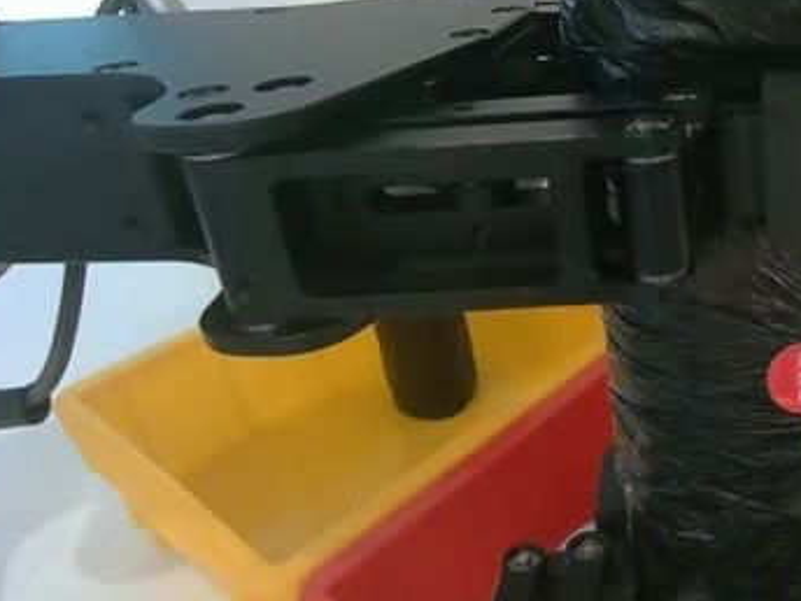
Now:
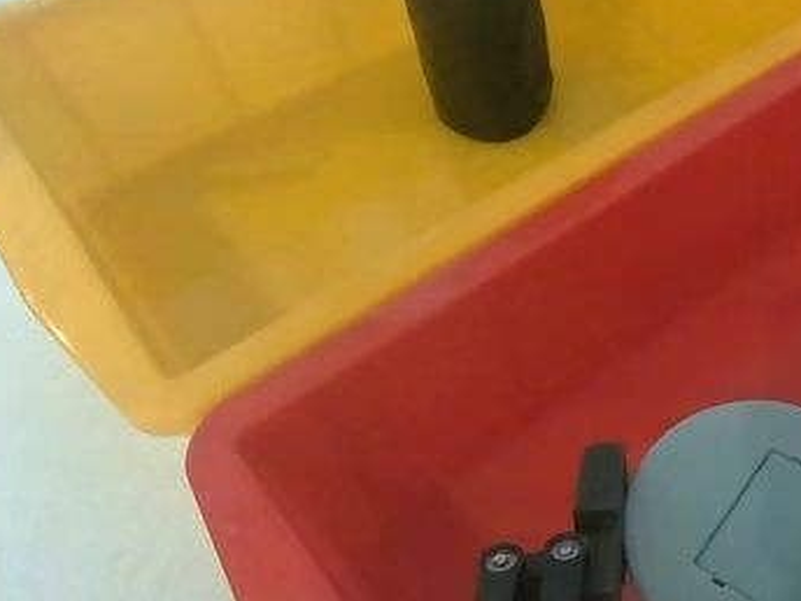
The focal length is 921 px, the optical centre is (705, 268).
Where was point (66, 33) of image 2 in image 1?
[142, 382]
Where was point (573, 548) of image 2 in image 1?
on the gripper
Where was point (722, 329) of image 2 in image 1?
hidden
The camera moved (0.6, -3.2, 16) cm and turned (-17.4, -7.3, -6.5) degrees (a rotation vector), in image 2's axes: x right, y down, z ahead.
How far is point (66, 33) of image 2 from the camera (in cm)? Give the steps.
Match in image 1: (142, 382)
Lens distortion: too large to triangulate
Estimated depth ~ 32.2 cm
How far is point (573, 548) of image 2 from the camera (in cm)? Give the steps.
Match in image 1: it moves with the camera, so can't triangulate
Estimated depth ~ 15.0 cm
